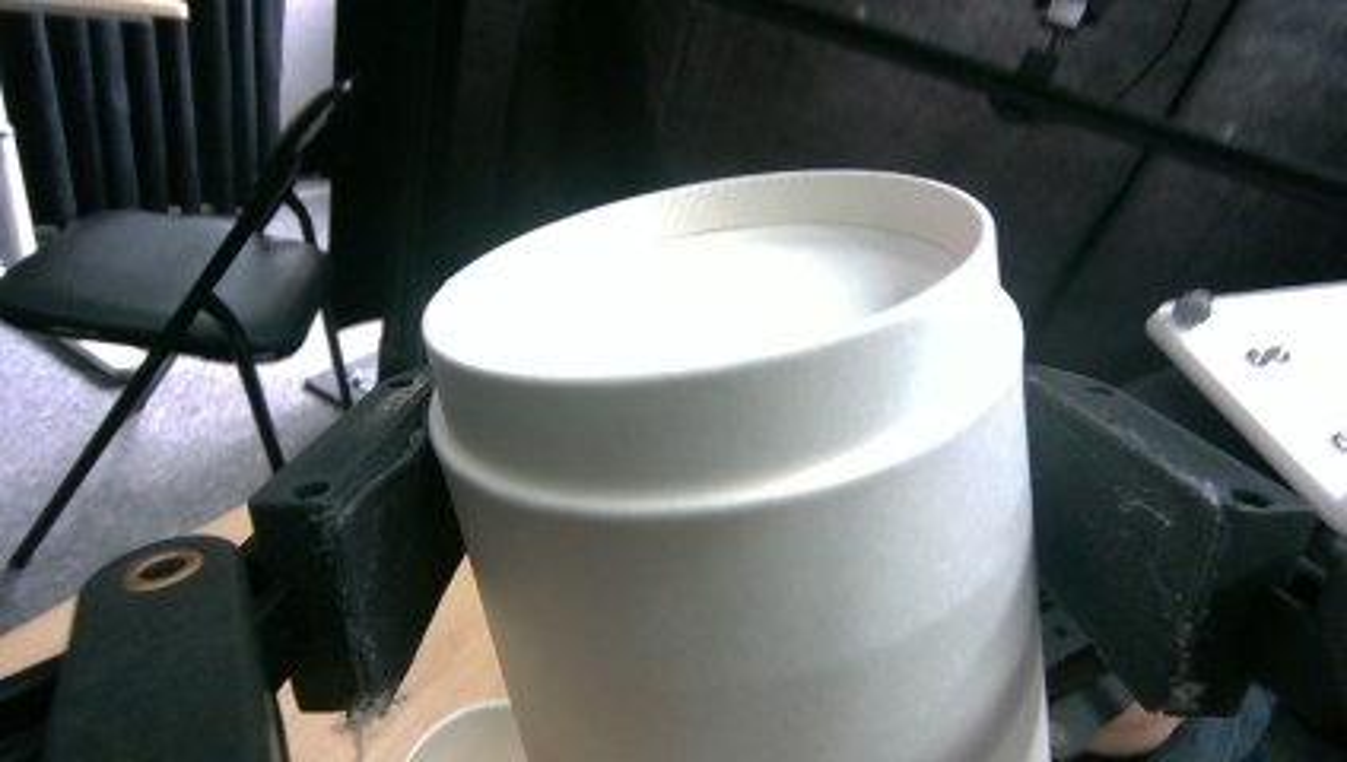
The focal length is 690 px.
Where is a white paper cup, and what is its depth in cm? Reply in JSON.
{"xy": [725, 411], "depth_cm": 5.9}
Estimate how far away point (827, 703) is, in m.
0.069
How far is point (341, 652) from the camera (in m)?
0.072
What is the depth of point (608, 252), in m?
0.110
